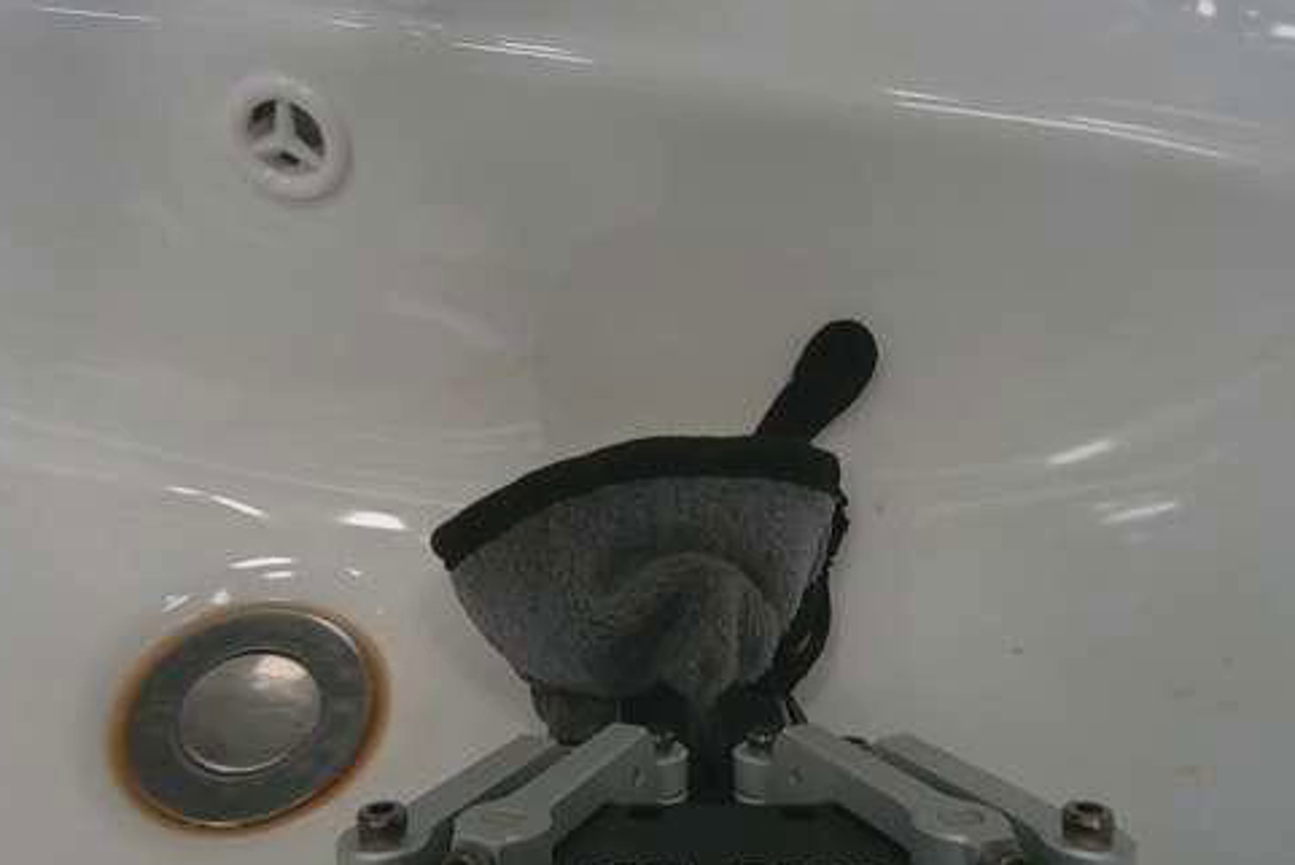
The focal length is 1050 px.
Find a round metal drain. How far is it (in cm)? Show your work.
Pixel: (254, 707)
Edge pixels: (125, 716), (372, 716)
Size in pixels = 372 - 125 = 247 px
True size: about 6.1 cm
Distance = focal length * true size / size in pixels = 1050 * 6.1 / 247 = 25.9 cm
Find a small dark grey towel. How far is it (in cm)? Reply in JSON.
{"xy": [647, 572], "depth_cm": 20.3}
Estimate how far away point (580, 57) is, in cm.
22.3
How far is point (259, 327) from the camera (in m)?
0.268
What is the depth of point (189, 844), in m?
0.237
